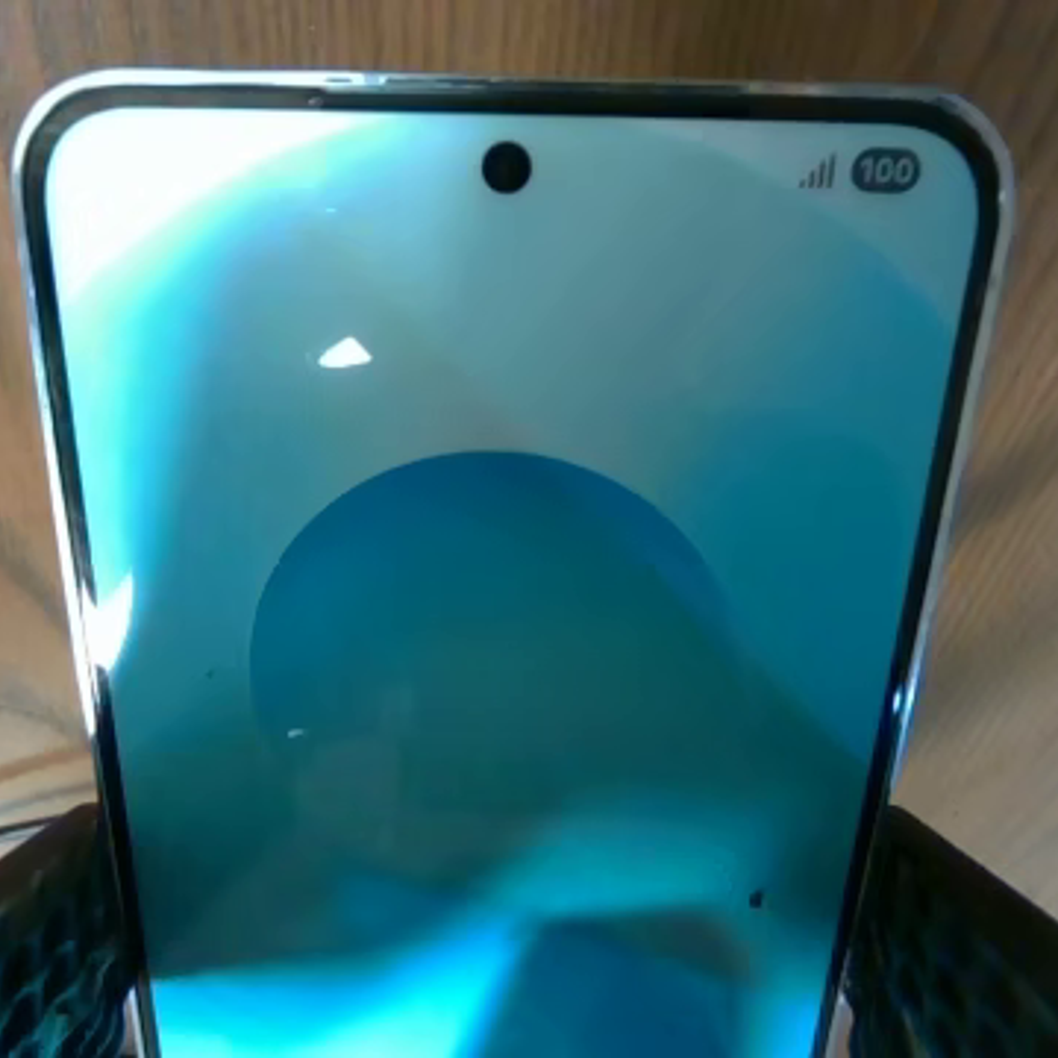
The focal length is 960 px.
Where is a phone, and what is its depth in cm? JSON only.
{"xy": [509, 351], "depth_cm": 7.2}
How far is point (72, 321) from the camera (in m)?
0.072
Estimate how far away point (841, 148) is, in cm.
6.6
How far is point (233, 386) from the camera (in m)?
0.073
